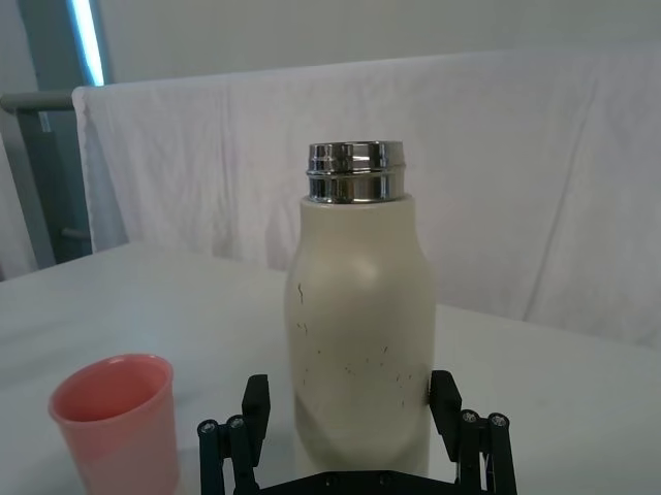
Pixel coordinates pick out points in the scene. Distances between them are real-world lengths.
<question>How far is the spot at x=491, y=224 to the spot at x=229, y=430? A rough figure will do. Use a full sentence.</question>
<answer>The straight-line distance between the spot at x=491, y=224 and the spot at x=229, y=430 is 45 centimeters.</answer>
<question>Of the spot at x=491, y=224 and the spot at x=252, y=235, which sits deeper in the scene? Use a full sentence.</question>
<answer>Given the spot at x=491, y=224 and the spot at x=252, y=235, the farther one from the lens is the spot at x=252, y=235.</answer>
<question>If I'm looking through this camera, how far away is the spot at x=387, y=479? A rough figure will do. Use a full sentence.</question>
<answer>Relative to the camera, the spot at x=387, y=479 sits at a depth of 13 centimeters.</answer>
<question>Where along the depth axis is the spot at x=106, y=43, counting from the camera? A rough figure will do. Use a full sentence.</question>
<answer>From the viewpoint of this photo, the spot at x=106, y=43 is 117 centimeters away.</answer>
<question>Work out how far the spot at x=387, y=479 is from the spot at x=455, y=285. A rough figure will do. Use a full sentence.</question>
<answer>The actual distance between the spot at x=387, y=479 and the spot at x=455, y=285 is close to 46 centimeters.</answer>
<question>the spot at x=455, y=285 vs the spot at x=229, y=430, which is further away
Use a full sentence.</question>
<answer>Of the spot at x=455, y=285 and the spot at x=229, y=430, the one sitting further away is the spot at x=455, y=285.</answer>
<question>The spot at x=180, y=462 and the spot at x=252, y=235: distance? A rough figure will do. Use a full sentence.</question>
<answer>Taking depth into account, the spot at x=180, y=462 and the spot at x=252, y=235 are 49 centimeters apart.</answer>
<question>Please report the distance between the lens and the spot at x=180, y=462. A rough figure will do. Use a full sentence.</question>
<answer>The estimated depth of the spot at x=180, y=462 from the camera is 29 centimeters.</answer>
